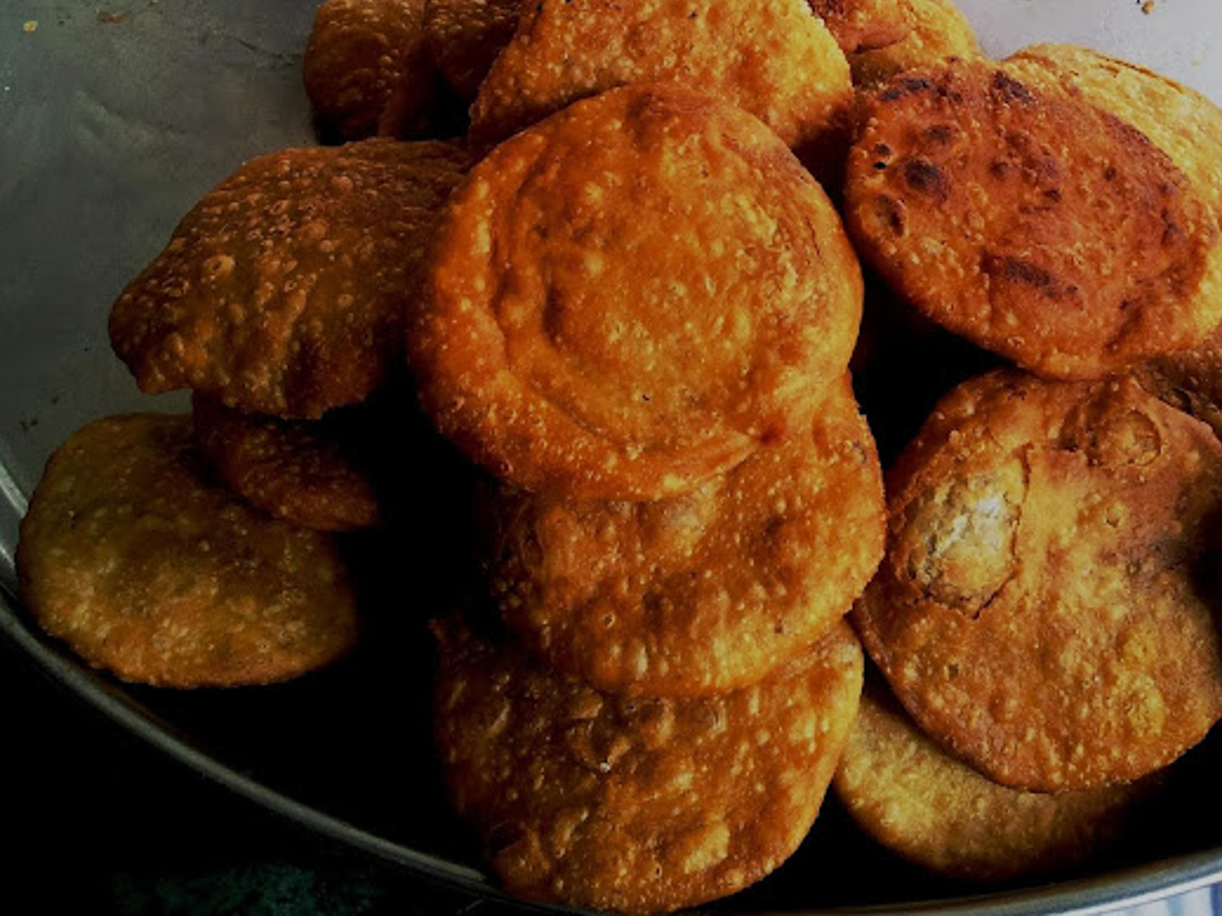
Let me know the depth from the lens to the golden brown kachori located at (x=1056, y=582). 41.2 cm.
